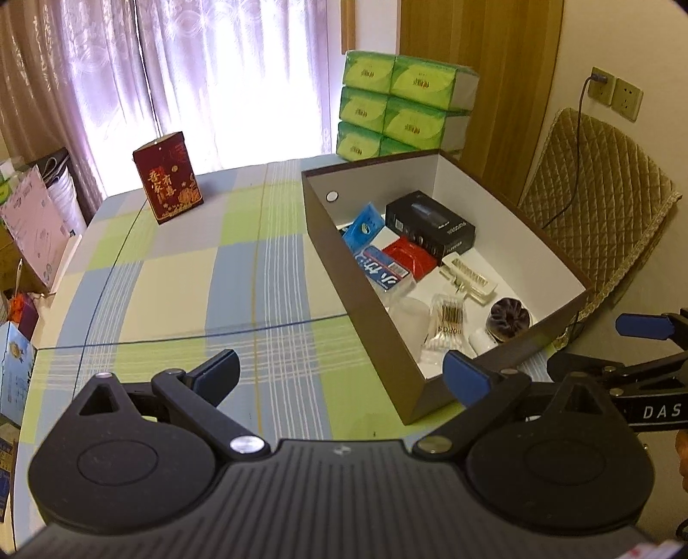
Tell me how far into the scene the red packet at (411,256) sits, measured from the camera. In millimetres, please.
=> 454 millimetres
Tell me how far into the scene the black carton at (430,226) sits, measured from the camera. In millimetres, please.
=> 464 millimetres
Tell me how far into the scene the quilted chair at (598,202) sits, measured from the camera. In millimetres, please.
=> 589 millimetres
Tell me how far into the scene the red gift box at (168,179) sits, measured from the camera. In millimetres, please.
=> 505 millimetres
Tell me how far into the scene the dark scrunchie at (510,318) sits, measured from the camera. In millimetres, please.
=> 361 millimetres
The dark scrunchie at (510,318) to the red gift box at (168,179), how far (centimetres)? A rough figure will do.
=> 59 centimetres
